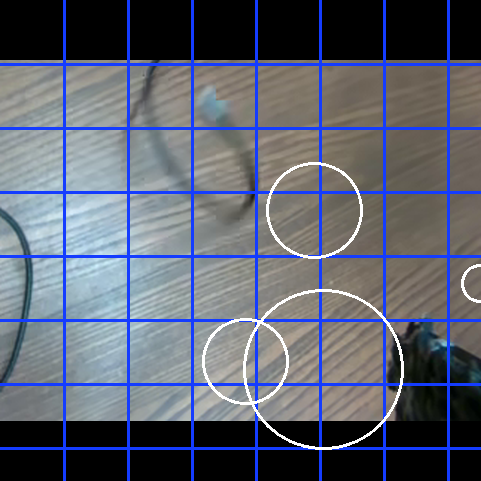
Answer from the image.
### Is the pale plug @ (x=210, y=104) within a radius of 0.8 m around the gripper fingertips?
yes

